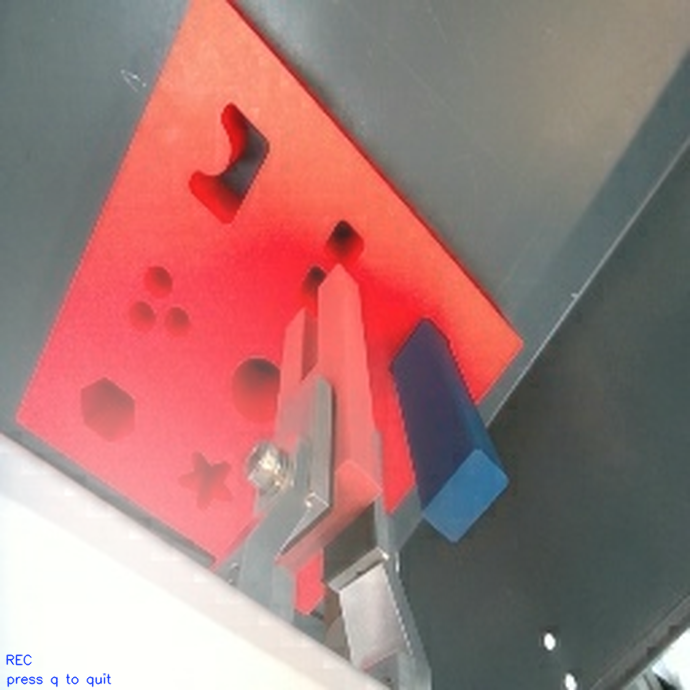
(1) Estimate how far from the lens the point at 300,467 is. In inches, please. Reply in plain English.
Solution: The depth is 4.7 inches.
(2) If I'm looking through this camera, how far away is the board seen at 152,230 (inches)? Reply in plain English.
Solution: I'd say 8.9 inches.
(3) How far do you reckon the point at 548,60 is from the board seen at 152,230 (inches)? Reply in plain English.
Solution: It comes to 9.6 inches.
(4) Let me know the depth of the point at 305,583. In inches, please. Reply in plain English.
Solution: It's roughly 12.6 inches from the lens.
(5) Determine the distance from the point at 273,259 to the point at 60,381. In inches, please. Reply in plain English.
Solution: Straight line: 5.7 inches.
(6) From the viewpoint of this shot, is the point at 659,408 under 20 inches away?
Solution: Yes
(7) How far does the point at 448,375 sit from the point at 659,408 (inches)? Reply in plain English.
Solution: It comes to 5.4 inches.
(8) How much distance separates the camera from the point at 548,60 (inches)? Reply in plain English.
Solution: Its depth is about 10.0 inches.
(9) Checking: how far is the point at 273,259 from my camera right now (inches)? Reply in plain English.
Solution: Estimated at 9.3 inches.
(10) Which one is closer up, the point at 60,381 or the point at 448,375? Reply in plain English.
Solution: It looks like the point at 448,375 is nearer.
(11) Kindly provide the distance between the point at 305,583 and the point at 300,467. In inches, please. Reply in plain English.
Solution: My estimate is 9.0 inches.
